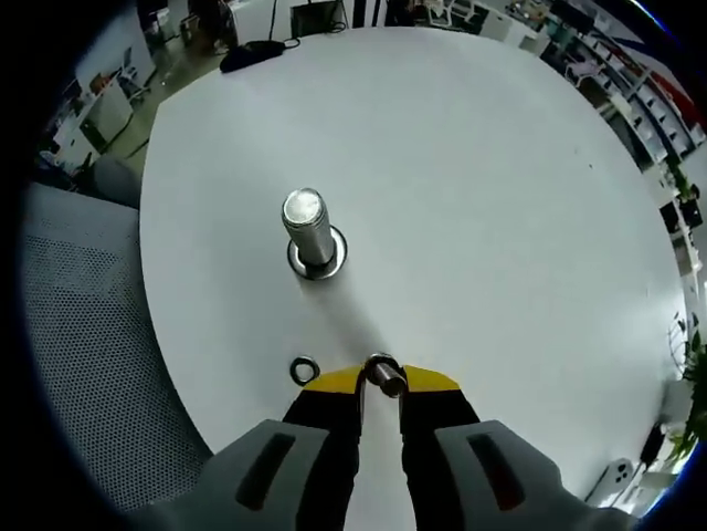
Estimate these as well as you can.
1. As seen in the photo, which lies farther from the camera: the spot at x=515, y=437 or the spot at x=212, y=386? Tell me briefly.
the spot at x=212, y=386
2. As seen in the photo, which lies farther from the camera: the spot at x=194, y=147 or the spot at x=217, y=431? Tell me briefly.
the spot at x=194, y=147
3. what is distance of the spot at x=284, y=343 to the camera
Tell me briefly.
0.135 m or so.
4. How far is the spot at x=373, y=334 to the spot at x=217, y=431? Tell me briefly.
Somewhere around 0.142 m.
